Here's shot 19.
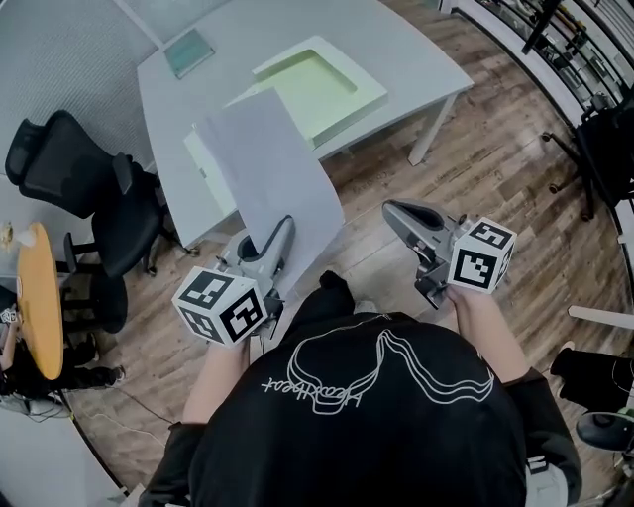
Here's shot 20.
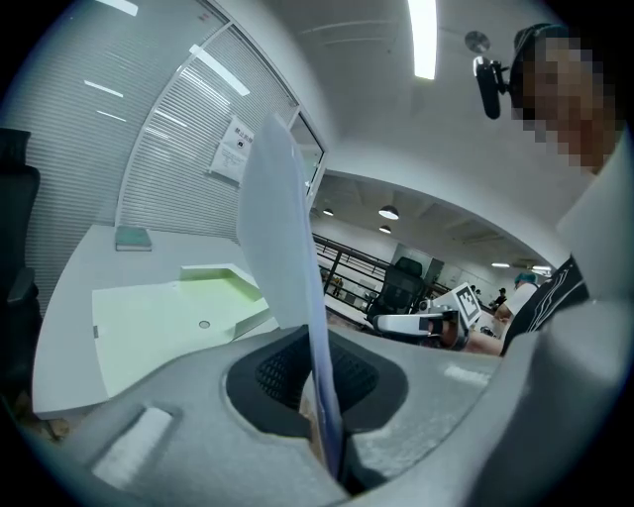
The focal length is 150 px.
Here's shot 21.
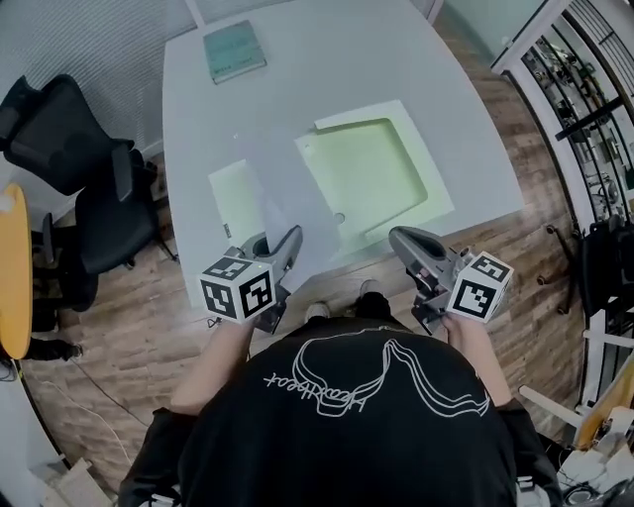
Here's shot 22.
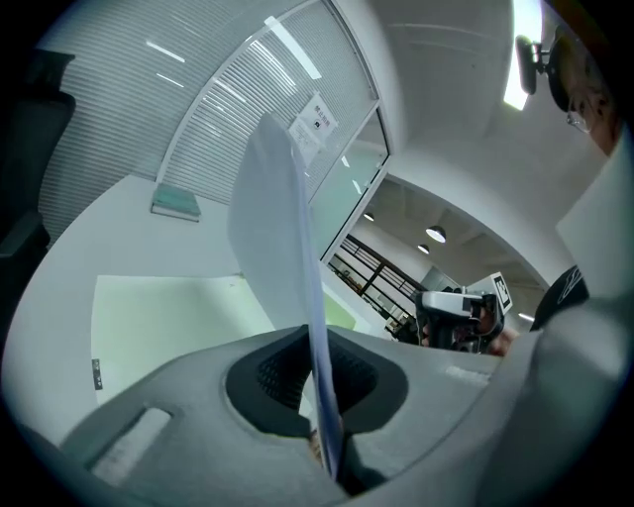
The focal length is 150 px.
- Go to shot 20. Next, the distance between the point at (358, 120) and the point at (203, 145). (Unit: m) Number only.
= 2.65
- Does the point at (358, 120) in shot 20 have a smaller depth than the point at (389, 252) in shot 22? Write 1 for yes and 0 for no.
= 1
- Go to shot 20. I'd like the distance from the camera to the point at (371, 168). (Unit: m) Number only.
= 2.10
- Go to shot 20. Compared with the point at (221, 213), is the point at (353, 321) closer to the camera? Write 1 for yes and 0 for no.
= 0
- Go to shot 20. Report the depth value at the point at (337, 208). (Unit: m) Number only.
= 5.98
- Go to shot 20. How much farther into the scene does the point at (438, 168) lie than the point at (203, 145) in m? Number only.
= 0.93
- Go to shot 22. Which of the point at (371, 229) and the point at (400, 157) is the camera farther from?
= point at (371, 229)
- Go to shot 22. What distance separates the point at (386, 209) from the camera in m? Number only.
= 5.34
